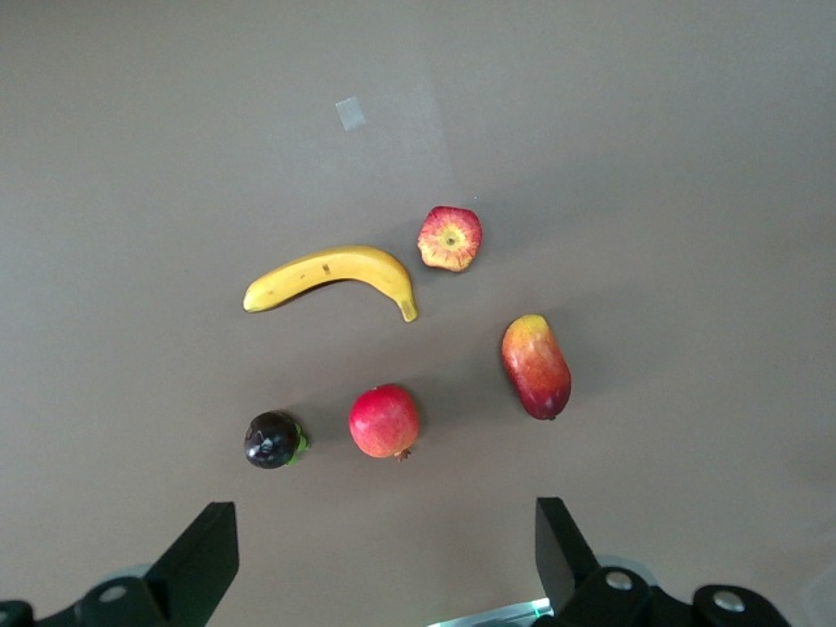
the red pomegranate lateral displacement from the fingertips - Left by 3.0 centimetres
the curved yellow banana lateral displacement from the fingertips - Left by 8.6 centimetres
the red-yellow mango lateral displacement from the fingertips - Right by 13.2 centimetres
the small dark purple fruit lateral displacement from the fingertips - Left by 15.2 centimetres
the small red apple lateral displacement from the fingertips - Right by 3.8 centimetres
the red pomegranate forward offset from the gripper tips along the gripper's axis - 36.7 centimetres
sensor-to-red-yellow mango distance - 54.2 centimetres
